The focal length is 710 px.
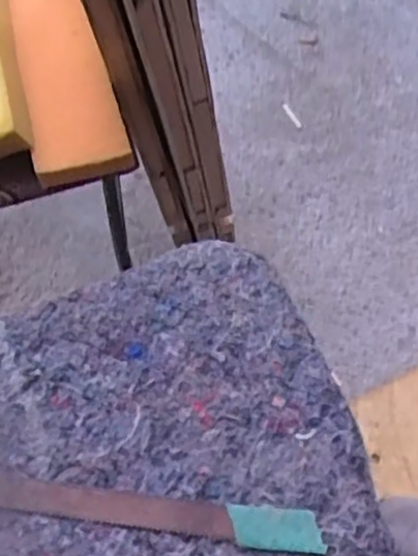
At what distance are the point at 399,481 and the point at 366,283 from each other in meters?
0.35

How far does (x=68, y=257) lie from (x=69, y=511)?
828mm

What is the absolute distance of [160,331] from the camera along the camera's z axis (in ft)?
1.60

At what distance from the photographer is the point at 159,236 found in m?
1.25

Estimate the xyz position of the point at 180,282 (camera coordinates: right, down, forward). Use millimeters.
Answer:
(-20, 3, 507)

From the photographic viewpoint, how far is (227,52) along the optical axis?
5.193ft

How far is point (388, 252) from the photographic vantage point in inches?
51.27

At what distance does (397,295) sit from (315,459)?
0.85 metres

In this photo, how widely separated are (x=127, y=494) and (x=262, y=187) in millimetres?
984

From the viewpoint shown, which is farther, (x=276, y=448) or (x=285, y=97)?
(x=285, y=97)

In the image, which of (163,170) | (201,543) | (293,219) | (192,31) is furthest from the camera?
(293,219)

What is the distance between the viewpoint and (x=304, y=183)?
137.9cm

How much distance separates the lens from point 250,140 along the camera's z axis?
56.01 inches

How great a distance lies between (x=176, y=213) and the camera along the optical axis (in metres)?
1.12

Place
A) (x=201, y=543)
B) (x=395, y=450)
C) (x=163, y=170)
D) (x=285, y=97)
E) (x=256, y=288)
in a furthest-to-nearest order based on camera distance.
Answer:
(x=285, y=97)
(x=395, y=450)
(x=163, y=170)
(x=256, y=288)
(x=201, y=543)

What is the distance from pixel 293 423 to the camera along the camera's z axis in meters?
0.47

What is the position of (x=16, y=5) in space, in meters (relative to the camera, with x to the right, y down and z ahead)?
(-0.225, -0.317, 0.831)

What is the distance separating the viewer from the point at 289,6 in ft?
5.48

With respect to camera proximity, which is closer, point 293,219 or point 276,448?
point 276,448

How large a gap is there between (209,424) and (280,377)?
58 mm

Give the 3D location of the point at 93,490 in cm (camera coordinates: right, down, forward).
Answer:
(-7.2, 13.3, 43.8)

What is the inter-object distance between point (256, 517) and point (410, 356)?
0.84 m
